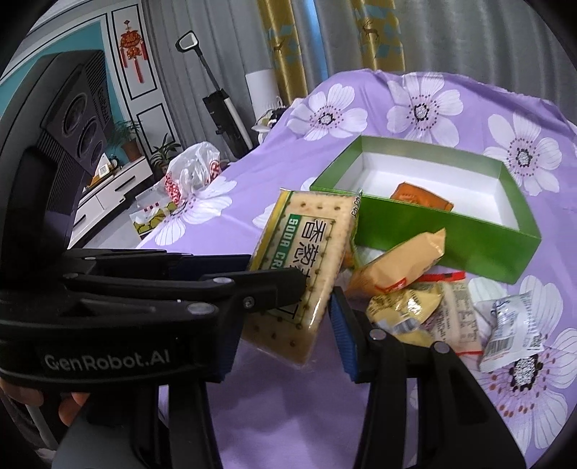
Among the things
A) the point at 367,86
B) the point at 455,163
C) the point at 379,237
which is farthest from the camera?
the point at 367,86

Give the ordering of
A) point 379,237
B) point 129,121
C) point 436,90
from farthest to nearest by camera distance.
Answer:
point 129,121
point 436,90
point 379,237

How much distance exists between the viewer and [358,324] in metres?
0.08

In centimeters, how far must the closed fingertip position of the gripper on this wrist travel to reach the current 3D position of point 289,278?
3.4

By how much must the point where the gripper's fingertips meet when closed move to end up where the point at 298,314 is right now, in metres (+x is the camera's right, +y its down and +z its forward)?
(0.003, 0.002, -0.025)

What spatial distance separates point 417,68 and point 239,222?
3.227ft

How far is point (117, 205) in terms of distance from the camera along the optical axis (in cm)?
149.7

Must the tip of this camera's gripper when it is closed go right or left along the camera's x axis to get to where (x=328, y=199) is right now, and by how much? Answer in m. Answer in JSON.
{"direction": "right", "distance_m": 0.022}

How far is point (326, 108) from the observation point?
0.59 meters

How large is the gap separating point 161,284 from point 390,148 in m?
0.38

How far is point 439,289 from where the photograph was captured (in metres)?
0.13

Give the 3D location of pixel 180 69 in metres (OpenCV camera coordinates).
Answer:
(-0.967, -1.464, 1.358)

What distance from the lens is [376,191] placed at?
12.85 inches

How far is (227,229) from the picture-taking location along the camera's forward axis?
0.32 metres

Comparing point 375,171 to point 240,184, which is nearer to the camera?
point 375,171

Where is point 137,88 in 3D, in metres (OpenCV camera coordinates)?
(-1.496, -1.441, 1.412)

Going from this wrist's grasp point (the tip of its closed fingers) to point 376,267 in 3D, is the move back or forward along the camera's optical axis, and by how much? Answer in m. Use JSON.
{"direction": "forward", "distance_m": 0.020}

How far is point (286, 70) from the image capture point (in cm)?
96.4

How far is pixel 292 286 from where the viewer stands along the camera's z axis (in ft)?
0.33

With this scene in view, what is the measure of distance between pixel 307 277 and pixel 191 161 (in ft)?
2.55

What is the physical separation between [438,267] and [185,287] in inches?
9.38

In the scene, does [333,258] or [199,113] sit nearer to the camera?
[333,258]

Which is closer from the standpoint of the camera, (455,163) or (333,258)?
(333,258)

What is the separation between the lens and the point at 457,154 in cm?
26.1

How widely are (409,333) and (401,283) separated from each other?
37mm

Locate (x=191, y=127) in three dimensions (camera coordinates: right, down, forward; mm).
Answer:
(-948, -1044, 1806)

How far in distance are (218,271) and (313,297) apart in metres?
0.06
